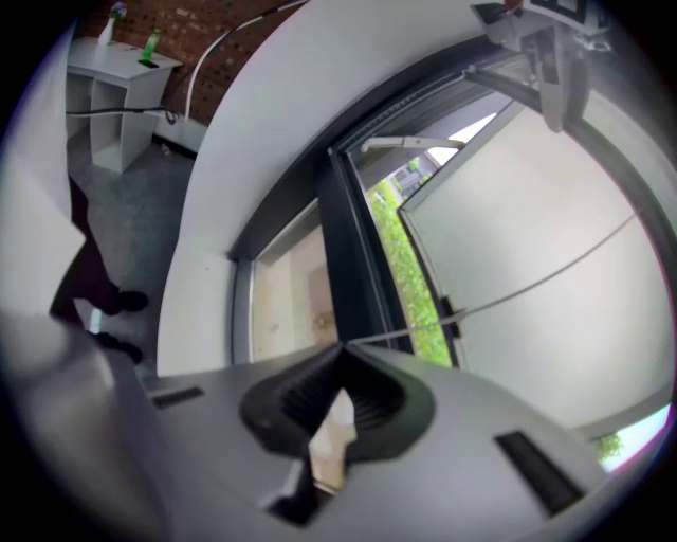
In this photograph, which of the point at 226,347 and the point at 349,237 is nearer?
the point at 349,237

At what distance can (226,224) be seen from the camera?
1.767 ft

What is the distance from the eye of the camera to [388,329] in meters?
0.17

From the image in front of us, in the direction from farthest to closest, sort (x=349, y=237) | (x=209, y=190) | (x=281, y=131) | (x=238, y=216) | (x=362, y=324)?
(x=238, y=216) > (x=209, y=190) > (x=281, y=131) > (x=349, y=237) > (x=362, y=324)

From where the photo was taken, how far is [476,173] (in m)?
0.34

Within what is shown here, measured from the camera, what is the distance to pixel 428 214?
1.570 feet

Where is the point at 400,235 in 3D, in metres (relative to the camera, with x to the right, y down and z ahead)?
(0.479, -0.264, 1.260)

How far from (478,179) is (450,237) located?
19.3 centimetres

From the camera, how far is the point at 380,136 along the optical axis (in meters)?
0.32

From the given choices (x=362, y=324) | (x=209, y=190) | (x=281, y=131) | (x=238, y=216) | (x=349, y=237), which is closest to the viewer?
(x=362, y=324)

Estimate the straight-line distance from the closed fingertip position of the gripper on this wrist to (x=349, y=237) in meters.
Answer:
0.17

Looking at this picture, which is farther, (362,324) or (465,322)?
(465,322)

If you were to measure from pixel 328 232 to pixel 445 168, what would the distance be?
0.42 metres

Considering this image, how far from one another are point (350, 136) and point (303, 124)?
0.424ft

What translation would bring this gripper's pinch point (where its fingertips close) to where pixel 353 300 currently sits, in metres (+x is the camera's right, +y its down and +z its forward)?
(0.022, -0.009, 0.105)

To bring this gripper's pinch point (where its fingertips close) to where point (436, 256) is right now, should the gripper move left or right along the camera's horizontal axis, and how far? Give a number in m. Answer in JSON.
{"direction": "right", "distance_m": 0.294}

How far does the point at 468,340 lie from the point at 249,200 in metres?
0.79

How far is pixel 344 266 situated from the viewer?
23.8 cm

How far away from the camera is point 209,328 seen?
1.707 feet

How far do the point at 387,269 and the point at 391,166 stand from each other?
422 mm

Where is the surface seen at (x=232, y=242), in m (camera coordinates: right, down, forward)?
(-0.497, -0.110, 0.630)

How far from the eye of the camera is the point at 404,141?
32.6 centimetres

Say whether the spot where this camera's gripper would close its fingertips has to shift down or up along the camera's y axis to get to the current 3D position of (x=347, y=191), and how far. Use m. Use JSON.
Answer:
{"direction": "up", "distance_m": 0.187}

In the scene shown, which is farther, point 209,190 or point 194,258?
point 194,258

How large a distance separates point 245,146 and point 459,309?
28.12 inches

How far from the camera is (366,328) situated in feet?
0.61

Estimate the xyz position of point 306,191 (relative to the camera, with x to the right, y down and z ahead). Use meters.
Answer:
(-0.111, -0.234, 0.453)
